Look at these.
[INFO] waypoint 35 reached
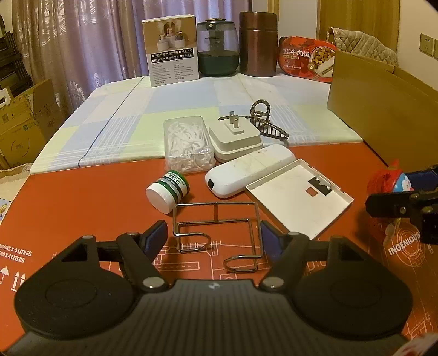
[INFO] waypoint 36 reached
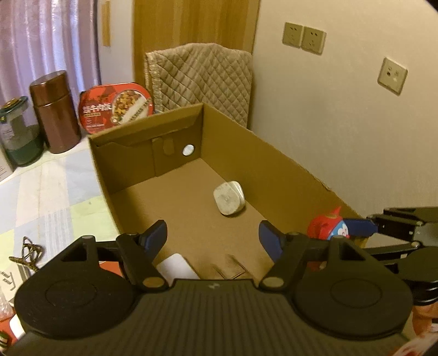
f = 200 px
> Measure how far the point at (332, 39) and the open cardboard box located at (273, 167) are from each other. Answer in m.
0.551 m
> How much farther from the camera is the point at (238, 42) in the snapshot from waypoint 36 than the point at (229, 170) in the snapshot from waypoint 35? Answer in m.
0.455 m
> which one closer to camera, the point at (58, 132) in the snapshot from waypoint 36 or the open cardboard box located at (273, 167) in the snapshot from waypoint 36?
the open cardboard box located at (273, 167) in the snapshot from waypoint 36
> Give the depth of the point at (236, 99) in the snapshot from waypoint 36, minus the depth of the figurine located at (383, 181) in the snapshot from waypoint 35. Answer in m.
0.624 m
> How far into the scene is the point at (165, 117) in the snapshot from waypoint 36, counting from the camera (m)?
0.317 m
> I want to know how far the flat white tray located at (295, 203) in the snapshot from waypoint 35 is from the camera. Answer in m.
0.194 m
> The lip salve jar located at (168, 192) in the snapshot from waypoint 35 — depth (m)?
0.180 m
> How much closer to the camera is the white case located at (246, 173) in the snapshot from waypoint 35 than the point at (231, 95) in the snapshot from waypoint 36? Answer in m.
0.504 m
